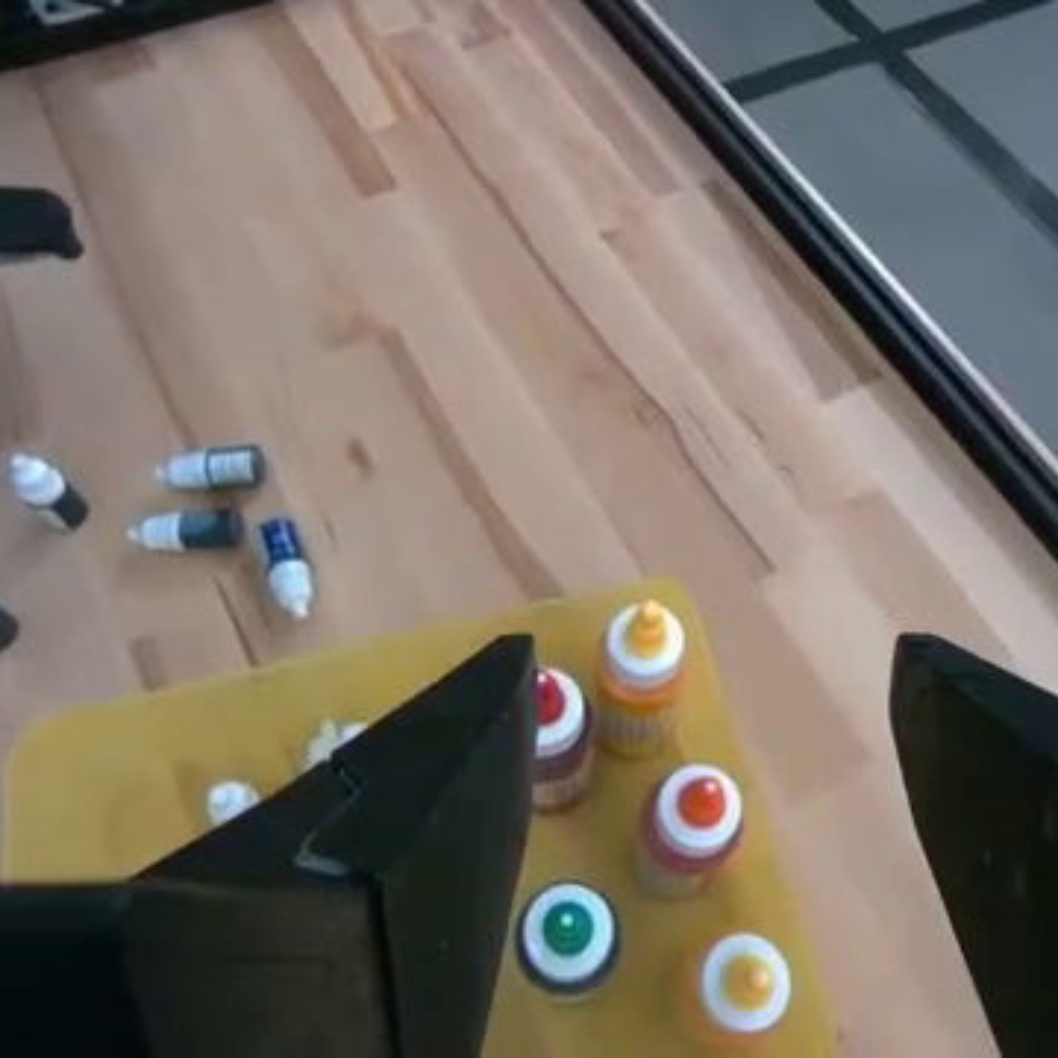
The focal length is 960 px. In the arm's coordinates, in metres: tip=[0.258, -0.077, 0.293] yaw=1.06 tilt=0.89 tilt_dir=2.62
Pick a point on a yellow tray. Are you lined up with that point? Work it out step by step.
Yellow tray: pixel (124, 745)
Going straight down, the gripper lands at: (658, 966)
Gap right in the image ≈ -0.207 m
Gap up in the image ≈ 0.071 m
Image right, in the arm's axes = (cos(yaw), sin(yaw)) = (cos(1.06), sin(1.06)) = (0.489, 0.872)
Image up, in the arm's axes = (-sin(yaw), cos(yaw)) = (-0.872, 0.489)
Move = gap right × image right + gap up × image up = -0.207 × (0.489, 0.872) + 0.071 × (-0.872, 0.489) = (-0.163, -0.146) m
New position = tip + move = (0.258, -0.077) + (-0.163, -0.146) = (0.095, -0.223) m
Distance to move = √((-0.163)² + (-0.146)²) = 0.219 m
Lined up (within 0.02 m)? 0.219 ≥ 0.02, so no
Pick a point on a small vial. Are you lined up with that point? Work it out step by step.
Small vial: pixel (39, 483)
Going straight down, the gripper lands at: (658, 966)
Gap right in the image ≈ -0.274 m
Gap up in the image ≈ 0.186 m
Image right, in the arm's axes = (cos(yaw), sin(yaw)) = (cos(1.06), sin(1.06)) = (0.489, 0.872)
Image up, in the arm's axes = (-sin(yaw), cos(yaw)) = (-0.872, 0.489)
Move = gap right × image right + gap up × image up = -0.274 × (0.489, 0.872) + 0.186 × (-0.872, 0.489) = (-0.296, -0.148) m
New position = tip + move = (0.258, -0.077) + (-0.296, -0.148) = (-0.038, -0.225) m
Distance to move = √((-0.296)² + (-0.148)²) = 0.331 m
Lined up (within 0.02 m)? 0.331 ≥ 0.02, so no
